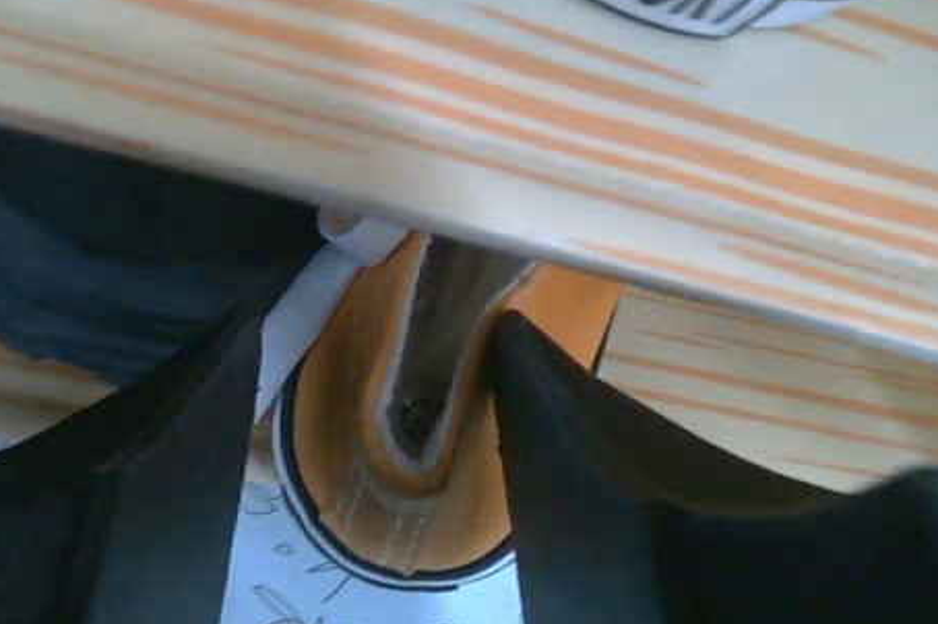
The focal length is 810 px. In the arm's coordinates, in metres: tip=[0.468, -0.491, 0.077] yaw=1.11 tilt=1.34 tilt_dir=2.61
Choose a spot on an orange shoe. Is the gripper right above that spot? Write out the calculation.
Orange shoe: at (383, 449)
Where the gripper would land: (371, 328)
Error right in the picture ≈ 0.001 m
Error up in the picture ≈ -0.023 m
Picture right, in the arm's axes = (cos(yaw), sin(yaw)) = (cos(1.11), sin(1.11)) = (0.445, 0.896)
Picture up, in the arm's axes = (-sin(yaw), cos(yaw)) = (-0.896, 0.445)
Move = error right × picture right + error up × picture up = 0.001 × (0.445, 0.896) + (-0.023) × (-0.896, 0.445) = (0.021, -0.009) m
Target = tip + move = (0.468, -0.491) + (0.021, -0.009) = (0.489, -0.500) m
Distance to move = √(0.021² + (-0.009)²) = 0.023 m
Lined up (within 0.02 m)? 0.023 ≥ 0.02, so no
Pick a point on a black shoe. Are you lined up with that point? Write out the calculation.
Black shoe: at (94, 259)
Where the gripper would land: (371, 328)
Error right in the picture ≈ -0.049 m
Error up in the picture ≈ 0.005 m
Picture right, in the arm's axes = (cos(yaw), sin(yaw)) = (cos(1.11), sin(1.11)) = (0.445, 0.896)
Picture up, in the arm's axes = (-sin(yaw), cos(yaw)) = (-0.896, 0.445)
Move = error right × picture right + error up × picture up = -0.049 × (0.445, 0.896) + 0.005 × (-0.896, 0.445) = (-0.026, -0.042) m
Target = tip + move = (0.468, -0.491) + (-0.026, -0.042) = (0.442, -0.533) m
Distance to move = √((-0.026)² + (-0.042)²) = 0.049 m
Lined up (within 0.02 m)? 0.049 ≥ 0.02, so no
